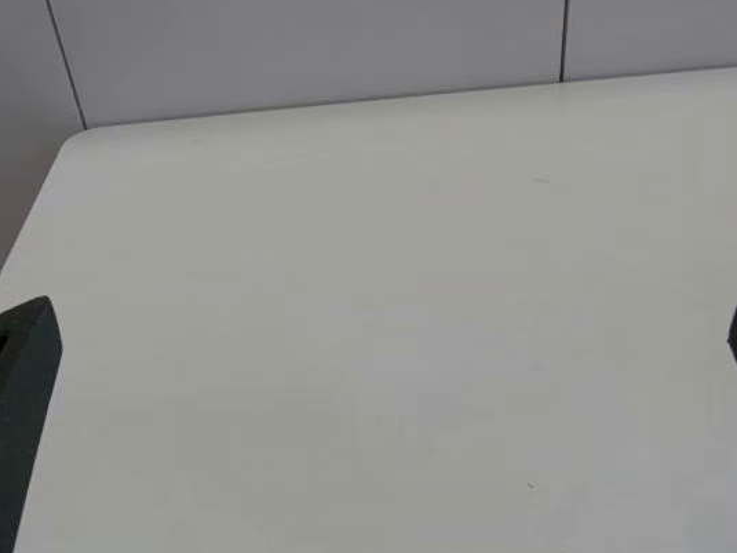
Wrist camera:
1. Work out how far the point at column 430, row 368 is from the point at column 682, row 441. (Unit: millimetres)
Roughly 132 mm
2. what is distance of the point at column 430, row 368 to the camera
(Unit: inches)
Roughly 18.8 in
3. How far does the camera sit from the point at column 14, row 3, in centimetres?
Roughly 69.8 cm
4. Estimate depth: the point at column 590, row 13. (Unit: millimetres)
Roughly 725 mm
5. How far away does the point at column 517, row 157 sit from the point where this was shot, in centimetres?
Roughly 65.7 cm
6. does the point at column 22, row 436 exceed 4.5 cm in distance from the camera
Yes
